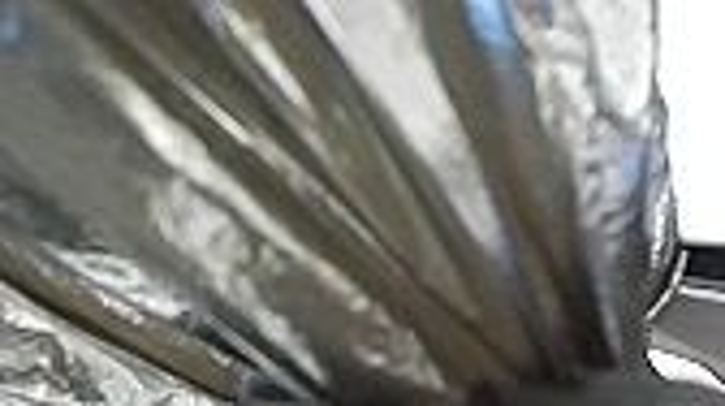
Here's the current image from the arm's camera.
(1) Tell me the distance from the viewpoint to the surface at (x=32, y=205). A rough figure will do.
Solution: Around 10 cm.
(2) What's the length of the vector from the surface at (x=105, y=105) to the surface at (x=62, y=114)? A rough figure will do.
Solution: My estimate is 1 cm.
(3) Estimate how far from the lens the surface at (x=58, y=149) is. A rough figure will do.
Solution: Close to 9 cm.
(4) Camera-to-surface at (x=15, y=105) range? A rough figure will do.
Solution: Roughly 8 cm.
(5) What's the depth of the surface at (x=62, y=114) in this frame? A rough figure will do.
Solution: Roughly 8 cm from the viewpoint.
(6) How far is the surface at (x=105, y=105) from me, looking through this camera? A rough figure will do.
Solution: Roughly 8 cm.
